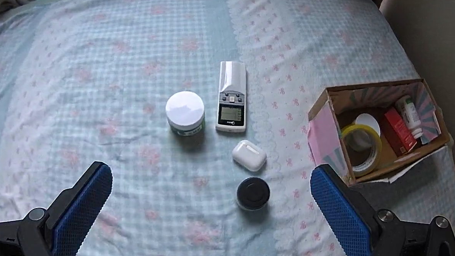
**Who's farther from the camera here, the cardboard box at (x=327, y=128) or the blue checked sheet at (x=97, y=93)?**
the blue checked sheet

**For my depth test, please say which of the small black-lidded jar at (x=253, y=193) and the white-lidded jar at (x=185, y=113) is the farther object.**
the white-lidded jar

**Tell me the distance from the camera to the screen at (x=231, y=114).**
44.9 cm

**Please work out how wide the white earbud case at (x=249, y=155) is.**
6.1 cm

